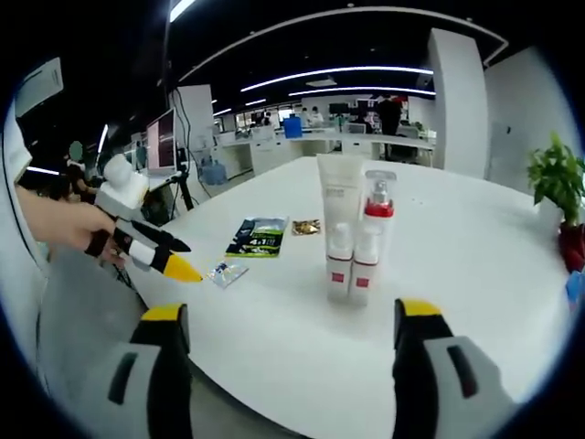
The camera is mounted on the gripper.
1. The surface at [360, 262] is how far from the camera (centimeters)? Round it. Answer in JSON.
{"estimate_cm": 20}
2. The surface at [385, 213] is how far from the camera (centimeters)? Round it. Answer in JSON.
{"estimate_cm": 21}
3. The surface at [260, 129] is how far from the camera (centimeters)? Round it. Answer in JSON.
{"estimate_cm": 294}
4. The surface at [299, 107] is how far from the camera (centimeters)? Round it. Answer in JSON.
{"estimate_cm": 516}
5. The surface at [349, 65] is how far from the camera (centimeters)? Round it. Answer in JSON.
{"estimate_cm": 330}
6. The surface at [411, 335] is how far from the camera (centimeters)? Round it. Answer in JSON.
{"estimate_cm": 6}
